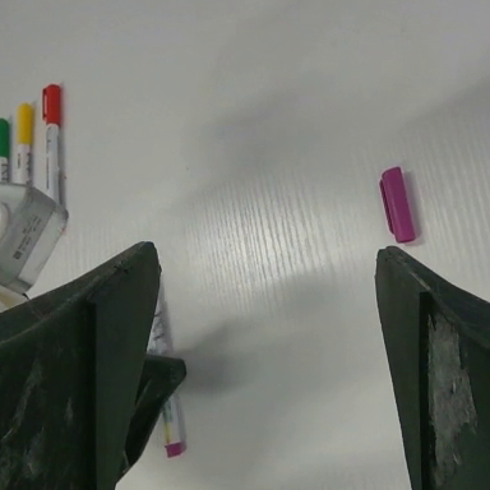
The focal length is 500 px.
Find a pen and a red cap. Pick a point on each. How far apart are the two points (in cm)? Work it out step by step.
Pen: pixel (26, 143), depth: about 46.4 cm
Red cap: pixel (51, 96), depth: about 45.3 cm
Offset in the image plane: about 5.1 cm
Depth offset = 46.4 - 45.3 = 1.1 cm
Total distance = sqrt(offset in the image plane^2 + depth offset^2) = sqrt(5.1^2 + 1.1^2) = 5.2 cm
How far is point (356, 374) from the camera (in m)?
0.28
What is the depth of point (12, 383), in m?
0.07
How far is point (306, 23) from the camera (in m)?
0.35
